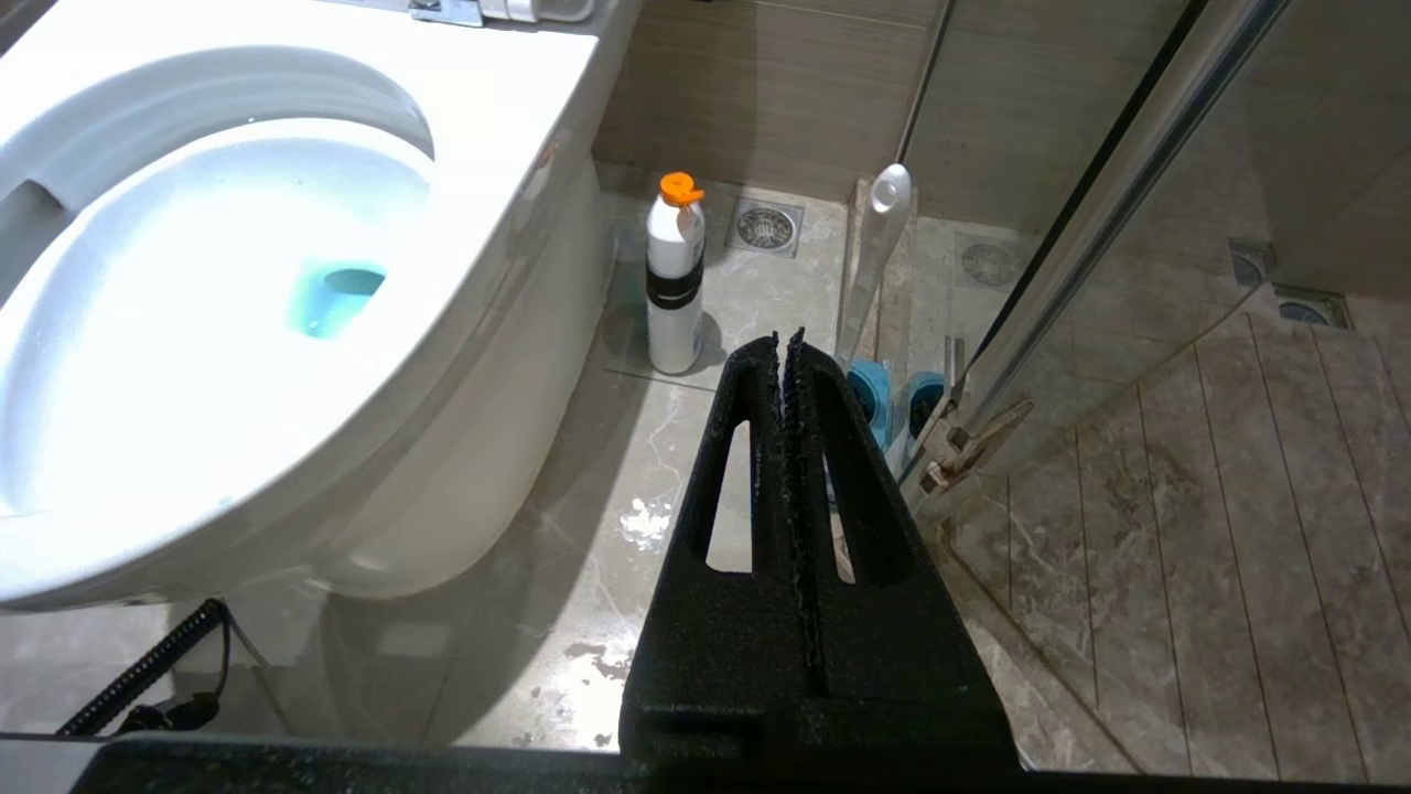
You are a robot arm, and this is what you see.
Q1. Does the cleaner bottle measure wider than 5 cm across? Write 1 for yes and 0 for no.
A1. 1

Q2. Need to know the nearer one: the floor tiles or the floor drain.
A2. floor tiles

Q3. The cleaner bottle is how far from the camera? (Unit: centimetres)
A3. 73.5

